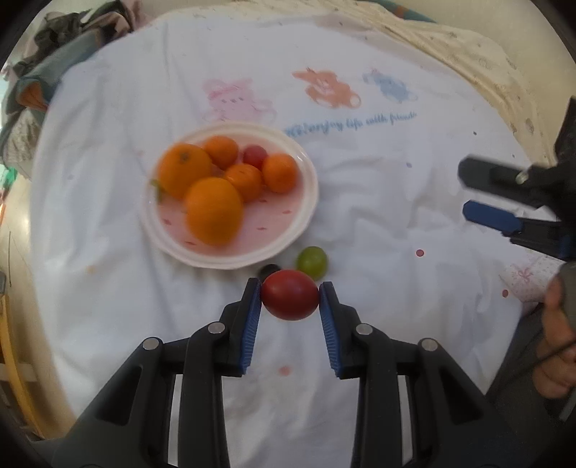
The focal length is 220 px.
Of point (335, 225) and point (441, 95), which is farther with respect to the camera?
point (441, 95)

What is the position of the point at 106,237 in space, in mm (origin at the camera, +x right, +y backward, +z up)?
(-199, -181, -7)

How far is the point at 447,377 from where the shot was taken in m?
0.046

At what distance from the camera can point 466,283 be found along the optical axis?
0.685 feet

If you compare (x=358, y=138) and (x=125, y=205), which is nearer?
(x=125, y=205)

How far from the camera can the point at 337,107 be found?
1.049 ft

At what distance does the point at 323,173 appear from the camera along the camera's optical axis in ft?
0.877

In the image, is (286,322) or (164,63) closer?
(286,322)

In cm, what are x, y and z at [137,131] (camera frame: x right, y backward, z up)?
(-23.3, -25.6, 15.1)

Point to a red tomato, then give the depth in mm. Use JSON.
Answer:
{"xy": [290, 300], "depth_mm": 110}

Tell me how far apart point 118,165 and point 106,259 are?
133 mm

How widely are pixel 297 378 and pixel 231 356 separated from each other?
0.137m

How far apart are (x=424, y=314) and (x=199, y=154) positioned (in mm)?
292

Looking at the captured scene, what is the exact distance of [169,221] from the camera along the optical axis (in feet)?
0.699

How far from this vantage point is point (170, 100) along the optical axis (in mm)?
289

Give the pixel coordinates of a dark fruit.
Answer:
(270,269)

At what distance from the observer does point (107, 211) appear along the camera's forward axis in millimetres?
193

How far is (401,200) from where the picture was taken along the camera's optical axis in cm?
26.0

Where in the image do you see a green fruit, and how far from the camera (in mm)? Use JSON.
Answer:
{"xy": [312, 263], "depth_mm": 202}

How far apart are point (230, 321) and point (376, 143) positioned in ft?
1.022
